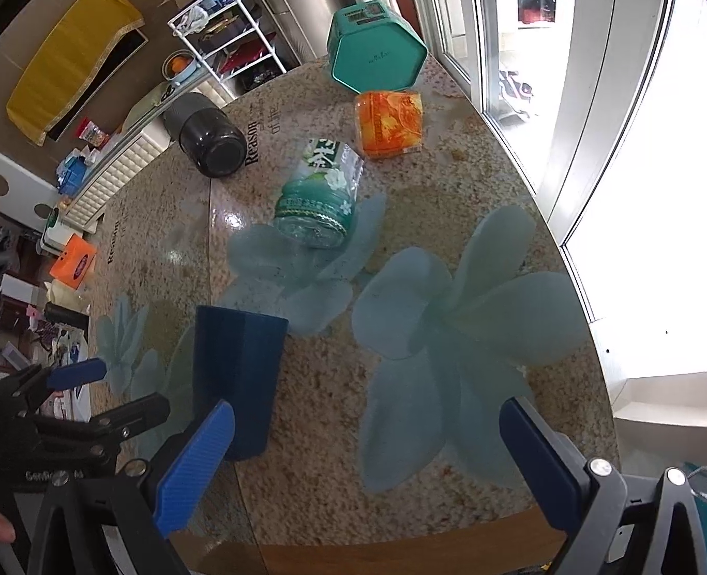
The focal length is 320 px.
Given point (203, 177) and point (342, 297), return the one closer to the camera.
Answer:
Point (342, 297)
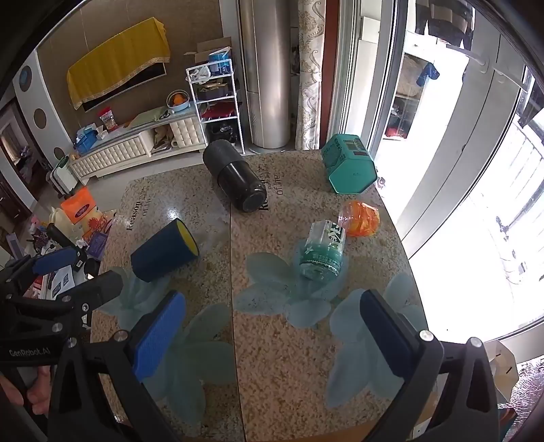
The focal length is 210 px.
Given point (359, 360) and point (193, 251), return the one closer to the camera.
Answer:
Point (359, 360)
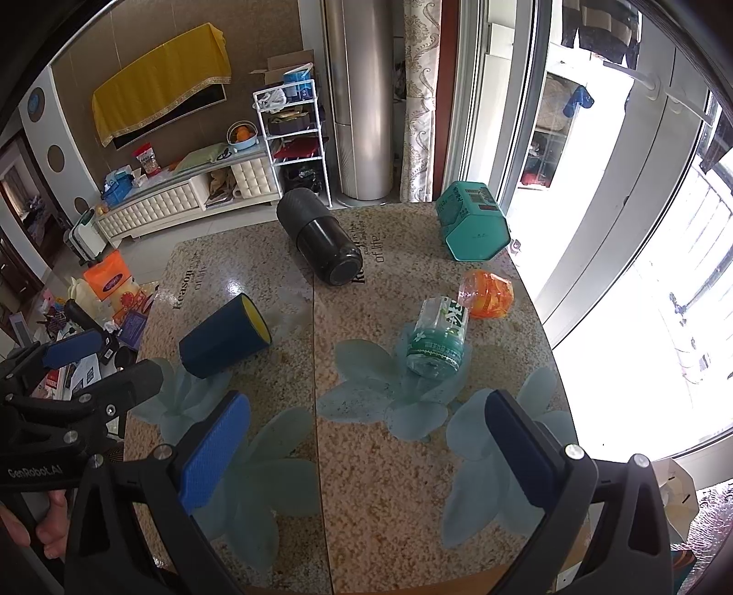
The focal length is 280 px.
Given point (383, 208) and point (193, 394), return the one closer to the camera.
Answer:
Point (193, 394)
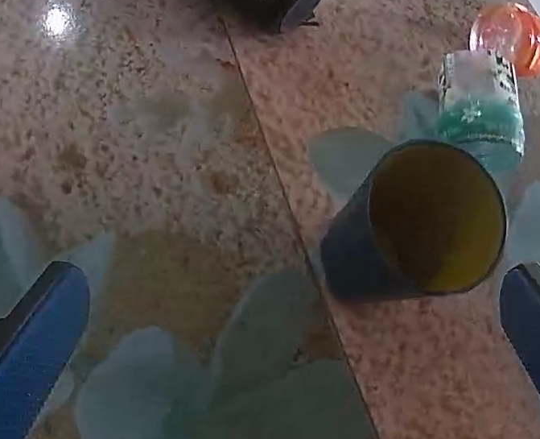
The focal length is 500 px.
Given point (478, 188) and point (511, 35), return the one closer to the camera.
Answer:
Point (478, 188)
